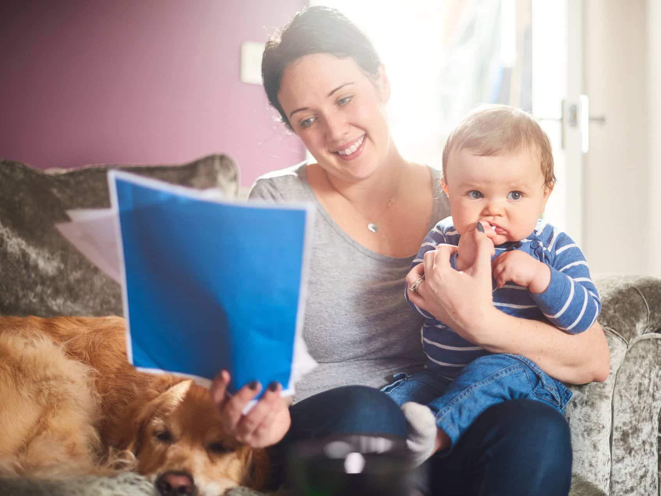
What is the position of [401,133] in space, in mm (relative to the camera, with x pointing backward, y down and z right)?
(-2789, -581, 362)

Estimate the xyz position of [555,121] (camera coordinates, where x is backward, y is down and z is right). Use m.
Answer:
(-2.17, -0.50, 0.89)

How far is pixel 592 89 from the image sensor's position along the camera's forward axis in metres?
2.12

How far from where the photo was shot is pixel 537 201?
89cm

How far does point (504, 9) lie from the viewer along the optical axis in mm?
2374

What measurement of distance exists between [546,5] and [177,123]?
158 centimetres

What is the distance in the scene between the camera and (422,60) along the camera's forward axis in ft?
9.15

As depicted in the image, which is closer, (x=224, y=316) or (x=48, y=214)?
(x=224, y=316)

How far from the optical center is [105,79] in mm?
2327

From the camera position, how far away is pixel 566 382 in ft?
3.09

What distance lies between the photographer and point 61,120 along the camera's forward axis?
2310 mm

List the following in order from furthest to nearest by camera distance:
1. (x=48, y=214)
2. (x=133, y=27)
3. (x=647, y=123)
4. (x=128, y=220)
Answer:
(x=133, y=27)
(x=647, y=123)
(x=48, y=214)
(x=128, y=220)

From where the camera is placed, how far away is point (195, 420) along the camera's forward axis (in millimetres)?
897

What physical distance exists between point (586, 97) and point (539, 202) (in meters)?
1.46

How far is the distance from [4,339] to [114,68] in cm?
160

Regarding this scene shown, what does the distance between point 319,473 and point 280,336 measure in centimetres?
14

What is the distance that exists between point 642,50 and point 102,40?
2.12m

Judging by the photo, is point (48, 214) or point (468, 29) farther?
point (468, 29)

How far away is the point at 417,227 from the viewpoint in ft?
3.82

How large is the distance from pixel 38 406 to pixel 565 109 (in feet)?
6.55

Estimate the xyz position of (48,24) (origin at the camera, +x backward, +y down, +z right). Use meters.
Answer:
(-2.28, -0.92, -1.16)

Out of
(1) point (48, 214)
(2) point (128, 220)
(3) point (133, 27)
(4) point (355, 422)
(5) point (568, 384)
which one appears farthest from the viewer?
(3) point (133, 27)

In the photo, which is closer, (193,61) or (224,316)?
(224,316)
